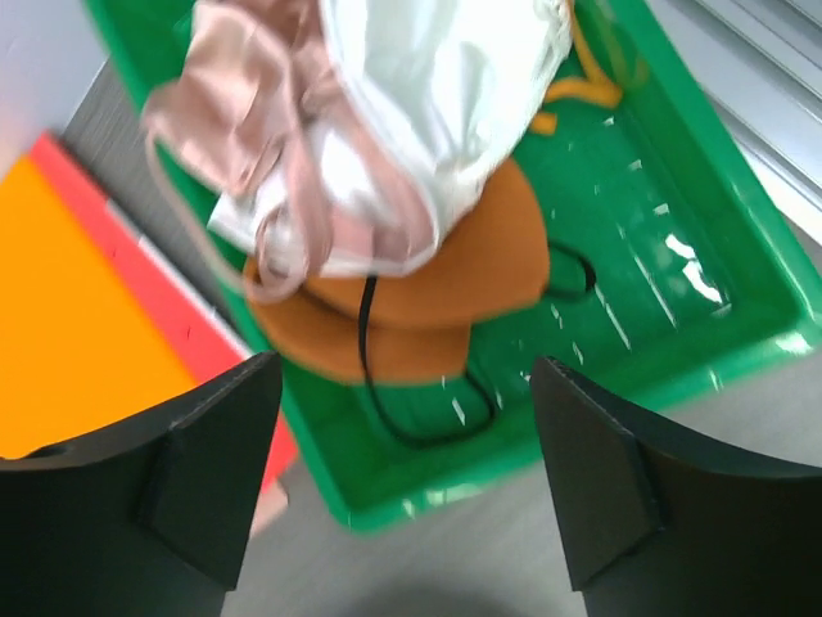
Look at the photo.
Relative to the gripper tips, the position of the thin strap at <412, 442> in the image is lower.
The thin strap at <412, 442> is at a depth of 30.4 cm.
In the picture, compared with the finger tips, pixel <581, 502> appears lower.
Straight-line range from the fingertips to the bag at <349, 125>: 14.8 cm.
